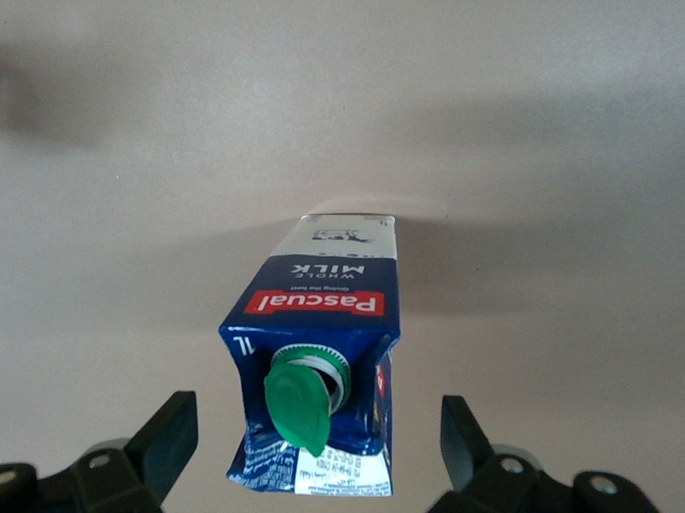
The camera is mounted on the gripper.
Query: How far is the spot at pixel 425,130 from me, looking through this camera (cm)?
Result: roughly 30.8 cm
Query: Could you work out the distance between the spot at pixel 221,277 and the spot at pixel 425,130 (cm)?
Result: roughly 20.8 cm
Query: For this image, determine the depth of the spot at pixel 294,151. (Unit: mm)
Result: roughly 321 mm
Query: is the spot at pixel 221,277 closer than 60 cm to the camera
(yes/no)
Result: yes
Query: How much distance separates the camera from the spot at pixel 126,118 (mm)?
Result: roughly 322 mm
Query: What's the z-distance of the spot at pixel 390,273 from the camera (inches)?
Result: roughly 8.1 in
